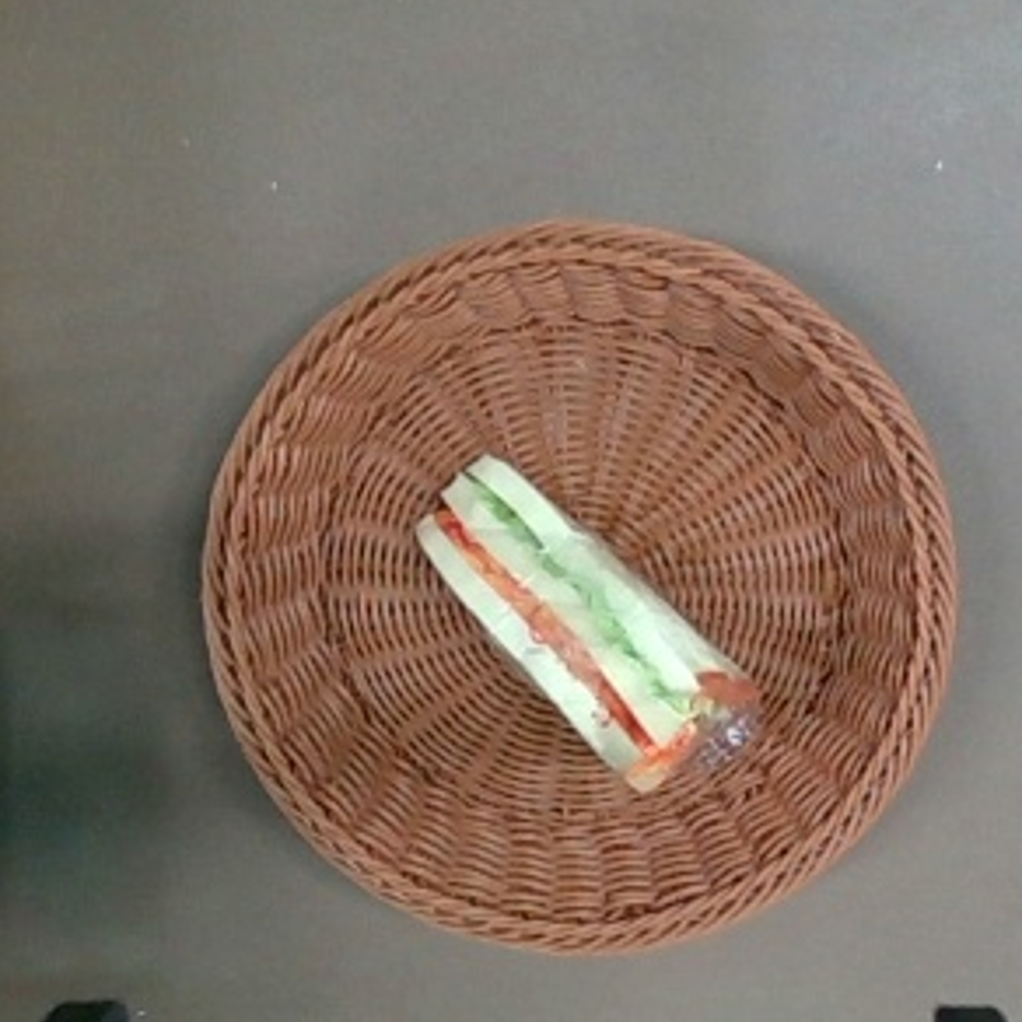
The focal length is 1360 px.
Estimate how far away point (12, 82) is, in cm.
53.6
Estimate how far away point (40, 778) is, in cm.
60.4
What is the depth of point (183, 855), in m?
0.613
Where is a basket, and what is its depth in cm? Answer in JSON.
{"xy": [337, 449], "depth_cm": 54.9}
